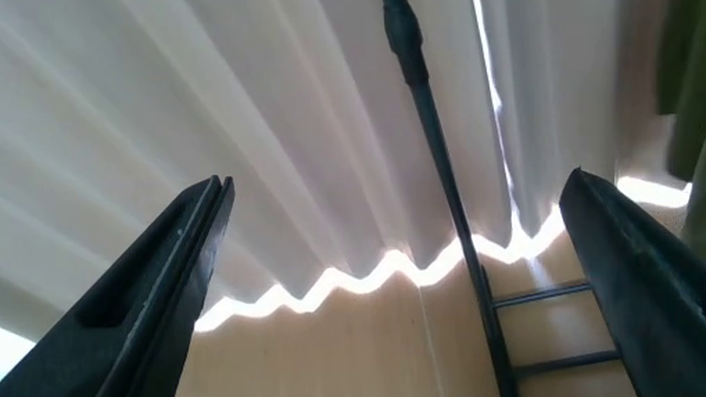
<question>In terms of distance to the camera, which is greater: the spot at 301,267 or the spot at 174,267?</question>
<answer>Given the spot at 301,267 and the spot at 174,267, the farther one from the lens is the spot at 301,267.</answer>
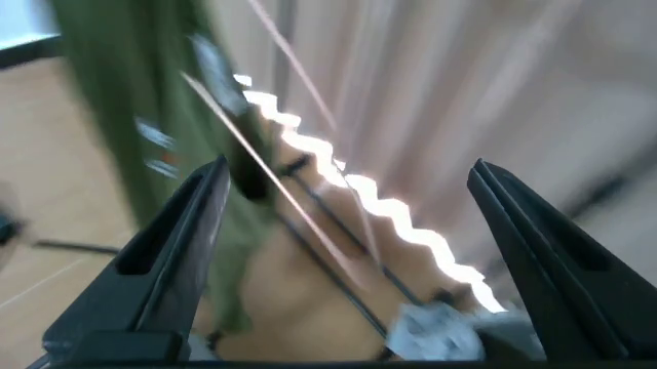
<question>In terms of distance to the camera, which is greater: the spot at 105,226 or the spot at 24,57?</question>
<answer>Given the spot at 105,226 and the spot at 24,57, the farther one from the lens is the spot at 24,57.</answer>
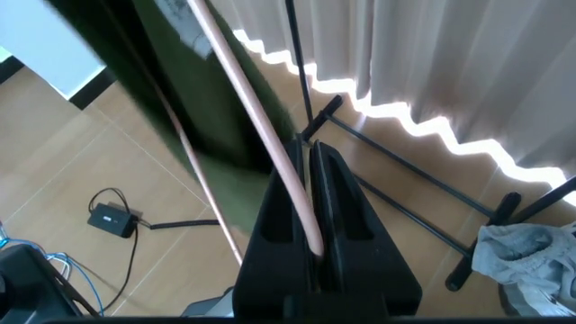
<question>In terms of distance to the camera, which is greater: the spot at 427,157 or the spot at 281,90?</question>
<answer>Given the spot at 427,157 and the spot at 281,90, the farther one from the lens is the spot at 281,90.</answer>
